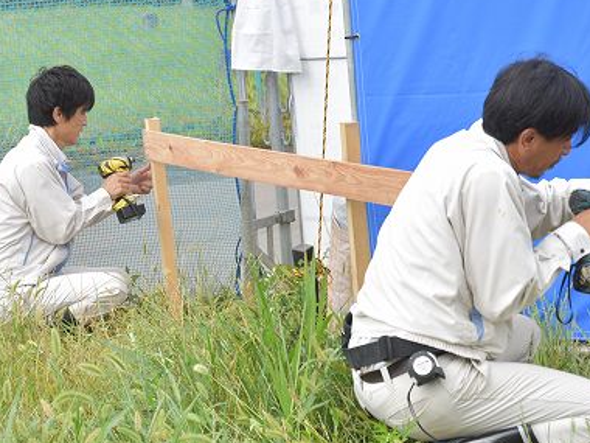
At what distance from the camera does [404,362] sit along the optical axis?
3660 mm

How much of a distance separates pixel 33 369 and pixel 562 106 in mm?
2280

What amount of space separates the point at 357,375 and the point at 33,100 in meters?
2.62

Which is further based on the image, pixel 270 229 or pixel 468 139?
pixel 270 229

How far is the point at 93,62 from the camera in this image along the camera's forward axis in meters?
7.84

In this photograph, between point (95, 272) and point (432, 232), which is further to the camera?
point (95, 272)

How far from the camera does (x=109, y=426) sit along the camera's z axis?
3515 millimetres

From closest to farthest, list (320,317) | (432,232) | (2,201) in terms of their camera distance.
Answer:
(432,232), (320,317), (2,201)

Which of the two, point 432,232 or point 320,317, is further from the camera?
point 320,317

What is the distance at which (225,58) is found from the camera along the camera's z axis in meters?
6.74

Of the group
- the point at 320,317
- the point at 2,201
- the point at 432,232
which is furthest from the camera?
the point at 2,201

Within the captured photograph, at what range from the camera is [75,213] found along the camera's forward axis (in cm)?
578

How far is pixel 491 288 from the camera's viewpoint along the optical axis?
354 centimetres

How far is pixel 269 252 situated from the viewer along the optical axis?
261 inches

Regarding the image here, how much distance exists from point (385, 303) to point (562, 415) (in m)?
0.61

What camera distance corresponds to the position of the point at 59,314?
562 cm

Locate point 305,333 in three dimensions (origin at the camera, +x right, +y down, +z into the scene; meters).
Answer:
(0.03, 0.38, 4.29)

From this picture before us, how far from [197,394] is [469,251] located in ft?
3.75

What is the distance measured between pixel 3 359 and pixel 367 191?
156 cm

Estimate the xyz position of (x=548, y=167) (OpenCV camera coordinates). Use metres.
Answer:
(0.75, -0.16, 3.74)

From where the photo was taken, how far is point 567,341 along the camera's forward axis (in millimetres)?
4546

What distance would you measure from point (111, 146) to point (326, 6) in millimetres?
1801

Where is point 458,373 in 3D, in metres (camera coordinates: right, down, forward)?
(0.47, 0.44, 3.63)
